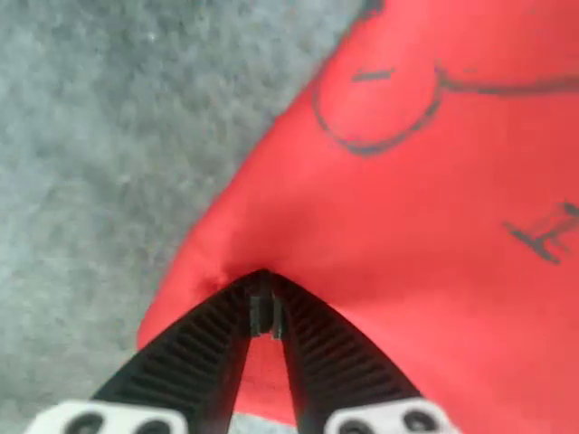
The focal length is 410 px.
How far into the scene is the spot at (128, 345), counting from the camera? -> 15.4 centimetres or so.
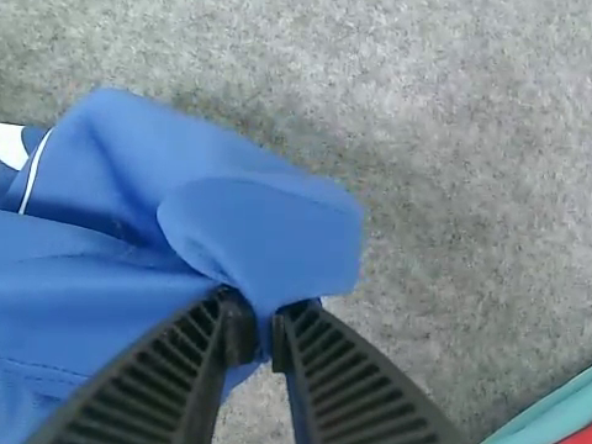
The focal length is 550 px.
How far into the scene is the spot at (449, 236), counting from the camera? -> 26.3 centimetres or so.
